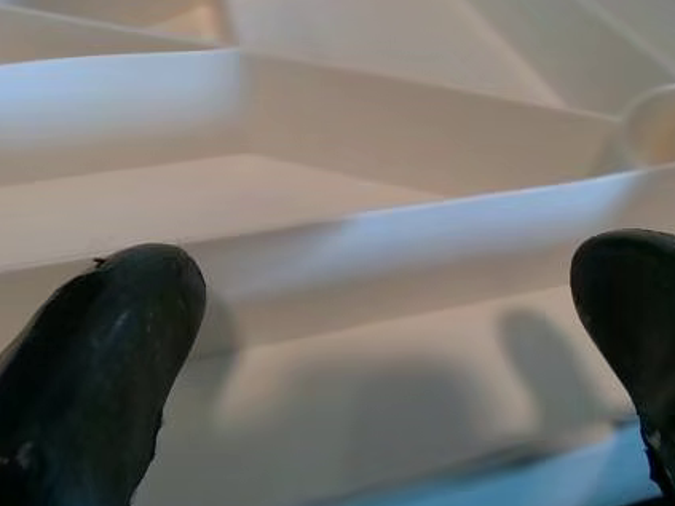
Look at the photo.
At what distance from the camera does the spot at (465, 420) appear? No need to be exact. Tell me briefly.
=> Somewhere near 13 cm.
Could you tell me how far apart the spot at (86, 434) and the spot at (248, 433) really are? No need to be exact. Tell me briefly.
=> approx 6 cm
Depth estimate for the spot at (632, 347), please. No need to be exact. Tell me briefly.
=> 9 cm.
